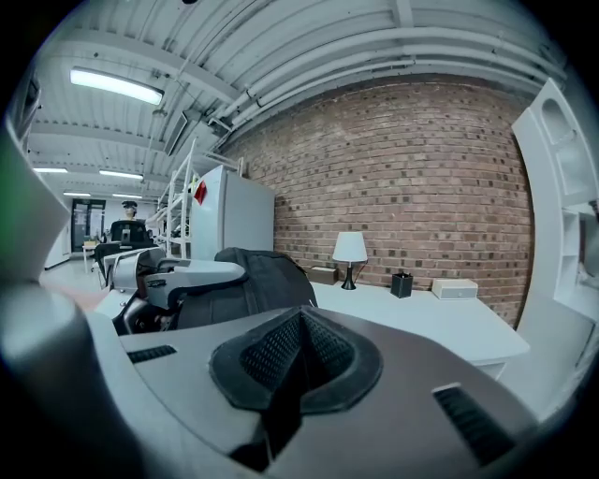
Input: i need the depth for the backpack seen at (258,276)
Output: 16.7 centimeters
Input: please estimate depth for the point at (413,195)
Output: 75.1 centimeters
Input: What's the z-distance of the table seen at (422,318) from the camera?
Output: 43.7 centimeters
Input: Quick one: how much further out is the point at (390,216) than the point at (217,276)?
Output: 69.8 centimeters
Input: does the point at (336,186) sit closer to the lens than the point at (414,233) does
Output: No
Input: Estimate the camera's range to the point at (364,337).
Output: 6.3 centimeters
